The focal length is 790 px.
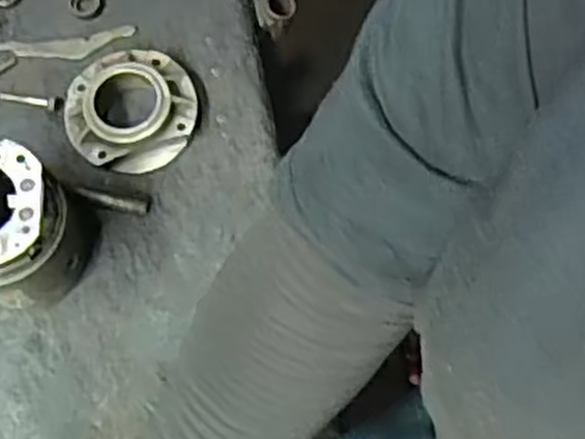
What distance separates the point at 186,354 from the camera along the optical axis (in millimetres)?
355

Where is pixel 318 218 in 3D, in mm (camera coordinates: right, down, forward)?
(10, 0, 295)

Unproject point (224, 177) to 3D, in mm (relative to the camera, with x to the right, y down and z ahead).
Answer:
(-47, -30, 559)

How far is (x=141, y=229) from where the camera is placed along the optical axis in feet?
1.832

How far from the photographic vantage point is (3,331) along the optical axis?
1.757 feet

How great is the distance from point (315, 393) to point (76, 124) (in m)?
0.302

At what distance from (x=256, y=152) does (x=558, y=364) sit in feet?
1.240

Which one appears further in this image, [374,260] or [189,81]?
[189,81]

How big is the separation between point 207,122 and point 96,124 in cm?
7.7

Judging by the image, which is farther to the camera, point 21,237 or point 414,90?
point 21,237

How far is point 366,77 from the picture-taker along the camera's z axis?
268mm

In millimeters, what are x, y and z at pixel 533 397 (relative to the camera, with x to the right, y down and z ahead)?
(67, 49, 217)

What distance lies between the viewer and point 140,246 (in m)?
0.555

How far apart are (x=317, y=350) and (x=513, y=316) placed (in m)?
0.128

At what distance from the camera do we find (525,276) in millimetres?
208

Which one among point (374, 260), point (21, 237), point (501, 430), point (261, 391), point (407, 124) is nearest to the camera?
point (501, 430)

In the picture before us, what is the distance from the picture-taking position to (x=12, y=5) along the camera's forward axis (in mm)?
602

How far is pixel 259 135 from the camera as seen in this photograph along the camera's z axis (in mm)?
567

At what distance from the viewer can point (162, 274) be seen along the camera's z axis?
0.549m

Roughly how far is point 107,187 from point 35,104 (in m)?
0.083

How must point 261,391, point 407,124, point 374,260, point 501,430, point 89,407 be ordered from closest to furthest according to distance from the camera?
1. point 501,430
2. point 407,124
3. point 374,260
4. point 261,391
5. point 89,407

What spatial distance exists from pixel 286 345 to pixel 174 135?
26.6 centimetres

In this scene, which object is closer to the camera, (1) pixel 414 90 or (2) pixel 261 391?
(1) pixel 414 90
